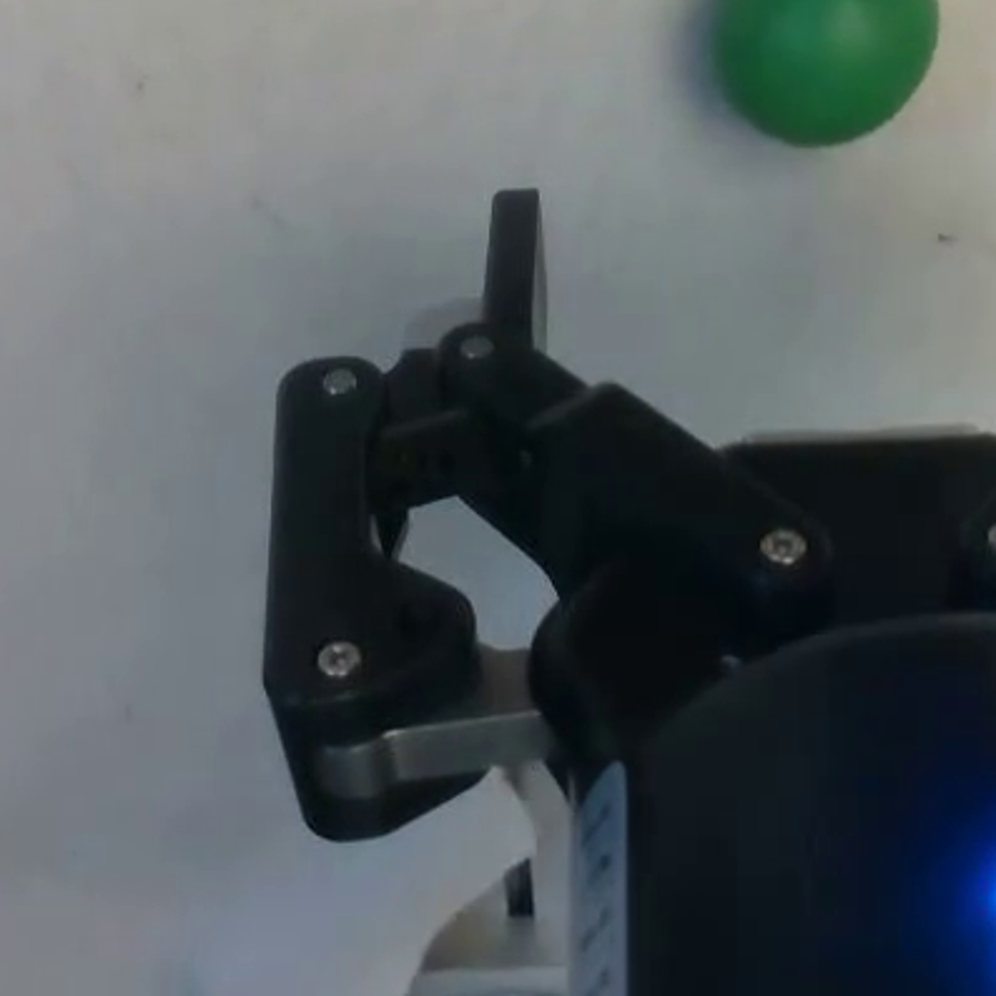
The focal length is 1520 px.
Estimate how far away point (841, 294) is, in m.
0.348
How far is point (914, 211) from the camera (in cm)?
33.5
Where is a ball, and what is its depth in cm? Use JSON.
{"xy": [826, 23], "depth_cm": 27.3}
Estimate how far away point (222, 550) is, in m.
0.394
